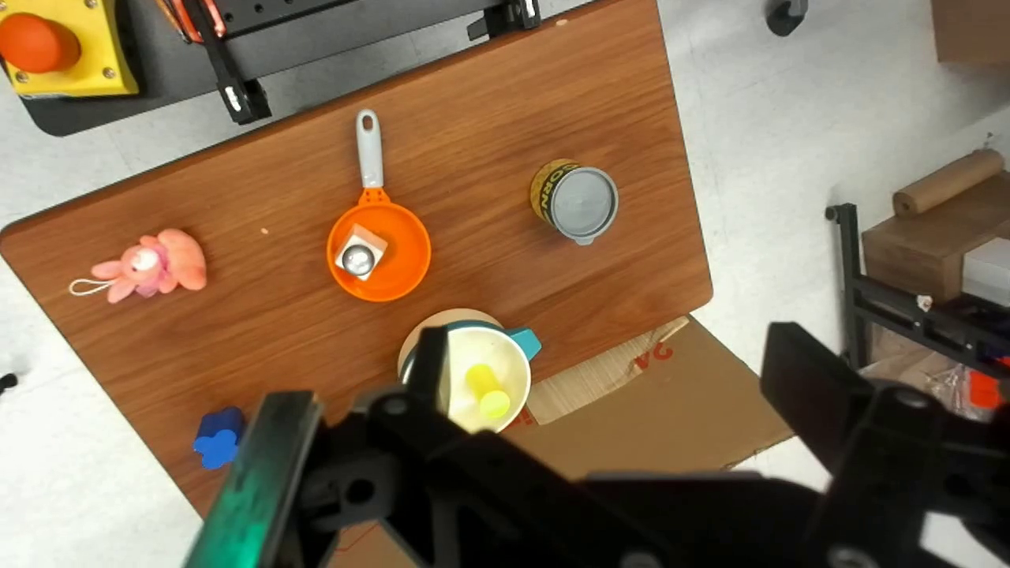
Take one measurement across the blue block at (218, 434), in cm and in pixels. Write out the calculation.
Physical span ≈ 5.5 cm
Edge pixels: (207, 468), (227, 407)
Span in pixels = √((227 - 207)² + (468 - 407)²) = 64 px
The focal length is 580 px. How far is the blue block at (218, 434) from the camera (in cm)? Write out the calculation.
Depth = focal length · physical span / span in pixels = 580 · 5.5 / 64 = 49.8 cm
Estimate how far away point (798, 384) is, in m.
0.142
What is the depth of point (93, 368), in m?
0.499
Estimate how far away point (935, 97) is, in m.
1.483
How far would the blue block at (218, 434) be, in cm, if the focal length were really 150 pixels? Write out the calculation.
Depth = focal length · physical span / span in pixels = 150 · 5.5 / 64 = 12.9 cm
